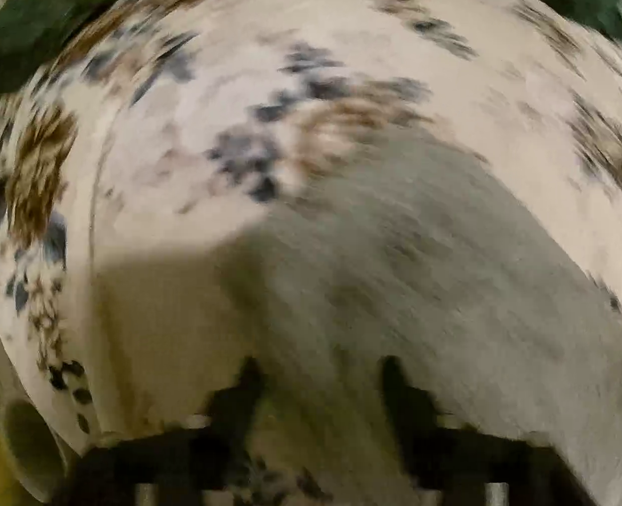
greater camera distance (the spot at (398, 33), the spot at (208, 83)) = the spot at (398, 33)
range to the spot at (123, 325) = 16.5 cm
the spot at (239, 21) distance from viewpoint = 23.9 cm
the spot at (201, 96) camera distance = 20.9 cm
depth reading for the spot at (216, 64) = 22.0 cm
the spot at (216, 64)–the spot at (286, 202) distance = 15.2 cm
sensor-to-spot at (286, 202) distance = 18.8 cm
